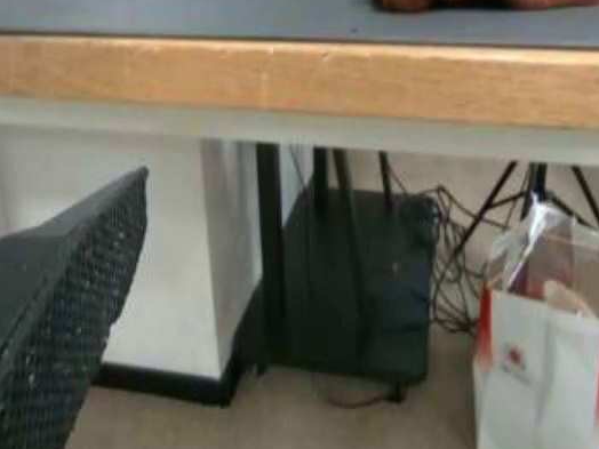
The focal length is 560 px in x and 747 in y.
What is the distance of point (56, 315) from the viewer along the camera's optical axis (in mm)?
84

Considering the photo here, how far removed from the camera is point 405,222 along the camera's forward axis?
155.2 centimetres

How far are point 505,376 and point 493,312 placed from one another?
9.5 centimetres

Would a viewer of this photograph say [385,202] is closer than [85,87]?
No

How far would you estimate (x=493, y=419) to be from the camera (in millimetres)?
1040

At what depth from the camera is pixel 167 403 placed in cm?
126.9

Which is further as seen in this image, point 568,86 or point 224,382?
point 224,382

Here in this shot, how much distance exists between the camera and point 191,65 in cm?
25.4

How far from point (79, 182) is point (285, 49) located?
973 millimetres

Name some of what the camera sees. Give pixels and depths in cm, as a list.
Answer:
- small red-and-white paper bag [550,373]: 95.2 cm

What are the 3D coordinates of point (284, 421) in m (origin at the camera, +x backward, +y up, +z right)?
(-1.189, -0.305, -0.029)

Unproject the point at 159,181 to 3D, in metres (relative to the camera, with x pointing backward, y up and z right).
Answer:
(-1.076, 0.063, -0.265)

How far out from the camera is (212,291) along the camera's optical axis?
113.8cm

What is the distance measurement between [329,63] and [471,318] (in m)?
1.207

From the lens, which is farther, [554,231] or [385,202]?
[385,202]

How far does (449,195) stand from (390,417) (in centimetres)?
75.6

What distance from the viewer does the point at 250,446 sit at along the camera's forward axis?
1152 mm

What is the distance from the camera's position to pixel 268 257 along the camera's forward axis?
4.023 ft
